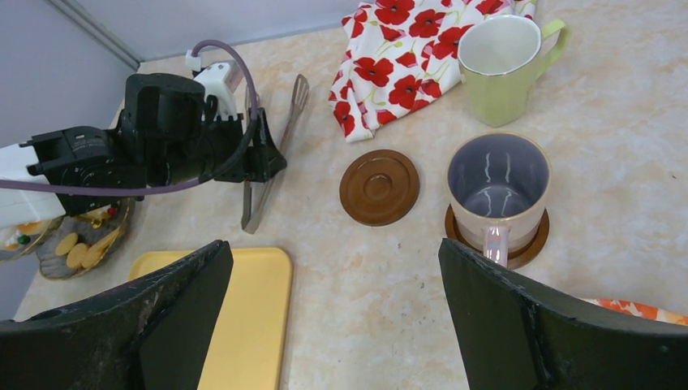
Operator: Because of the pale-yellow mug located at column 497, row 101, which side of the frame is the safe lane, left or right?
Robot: left
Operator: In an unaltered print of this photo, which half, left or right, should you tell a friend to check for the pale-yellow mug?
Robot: right
